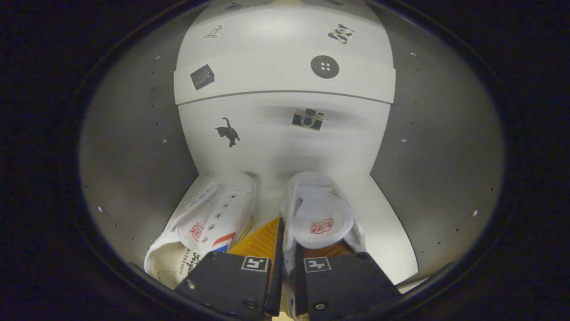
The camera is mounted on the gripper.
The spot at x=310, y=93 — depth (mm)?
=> around 167 mm
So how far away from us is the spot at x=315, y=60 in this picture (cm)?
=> around 13.8 cm
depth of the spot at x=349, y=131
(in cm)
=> around 20.0 cm
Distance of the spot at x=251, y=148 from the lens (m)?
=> around 0.215 m
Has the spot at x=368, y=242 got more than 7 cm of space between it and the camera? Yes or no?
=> yes
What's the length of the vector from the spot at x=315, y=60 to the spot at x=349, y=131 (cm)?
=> around 12.7 cm
